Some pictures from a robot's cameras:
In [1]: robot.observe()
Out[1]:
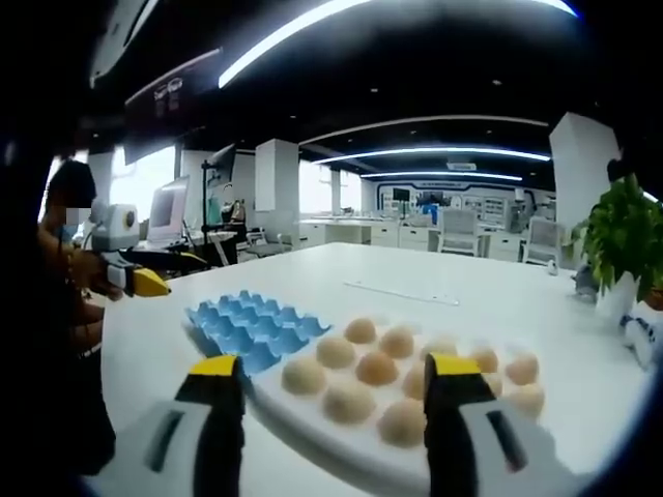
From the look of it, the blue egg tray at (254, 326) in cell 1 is 0.30 meters from the camera.
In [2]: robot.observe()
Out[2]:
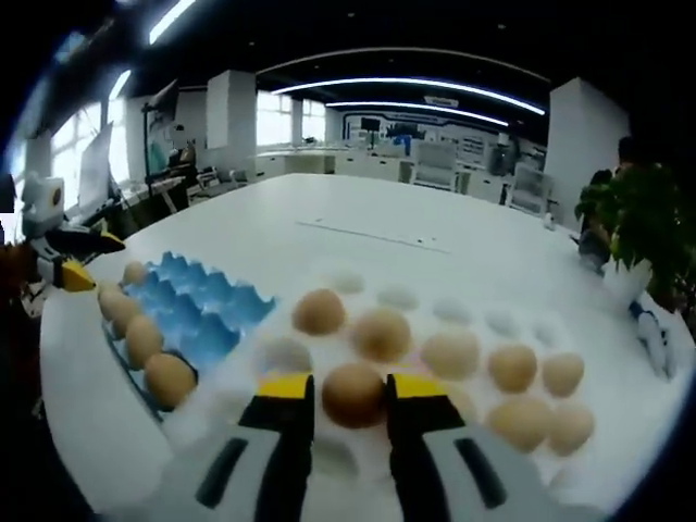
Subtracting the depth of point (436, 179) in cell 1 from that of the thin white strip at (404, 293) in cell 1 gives -5.57 meters.
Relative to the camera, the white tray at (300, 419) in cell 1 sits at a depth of 0.14 meters.
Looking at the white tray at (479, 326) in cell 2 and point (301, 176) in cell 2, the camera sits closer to the white tray at (479, 326) in cell 2.
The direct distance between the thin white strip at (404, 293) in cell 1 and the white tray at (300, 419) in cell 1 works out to 0.41 meters.
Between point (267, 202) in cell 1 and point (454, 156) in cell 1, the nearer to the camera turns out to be point (267, 202) in cell 1.
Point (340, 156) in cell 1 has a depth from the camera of 5.46 meters.
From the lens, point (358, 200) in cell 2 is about 0.61 meters away.
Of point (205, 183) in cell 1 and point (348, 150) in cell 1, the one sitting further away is point (348, 150) in cell 1.
